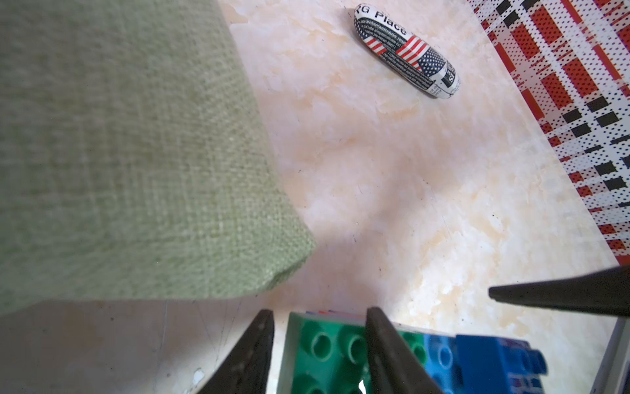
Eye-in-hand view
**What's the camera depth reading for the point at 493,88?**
382 mm

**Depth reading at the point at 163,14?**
60 mm

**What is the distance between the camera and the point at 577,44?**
393 mm

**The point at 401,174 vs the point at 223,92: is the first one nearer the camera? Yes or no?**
No

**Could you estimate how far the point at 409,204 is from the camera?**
233 mm

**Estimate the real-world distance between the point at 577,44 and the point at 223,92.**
630 mm

